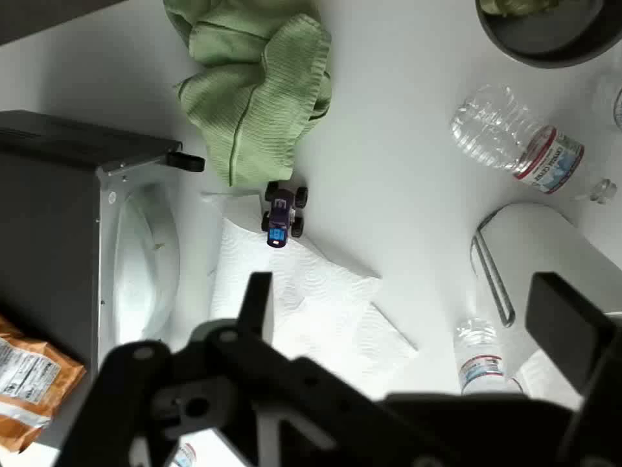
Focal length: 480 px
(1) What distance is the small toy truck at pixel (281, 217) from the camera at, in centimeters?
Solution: 59
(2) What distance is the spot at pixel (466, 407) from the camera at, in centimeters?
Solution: 9
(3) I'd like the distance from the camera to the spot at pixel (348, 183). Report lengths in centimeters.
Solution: 60
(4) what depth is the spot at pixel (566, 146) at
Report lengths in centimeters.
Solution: 51
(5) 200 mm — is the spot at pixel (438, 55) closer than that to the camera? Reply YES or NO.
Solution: NO
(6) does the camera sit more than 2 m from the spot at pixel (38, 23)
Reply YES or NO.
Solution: NO
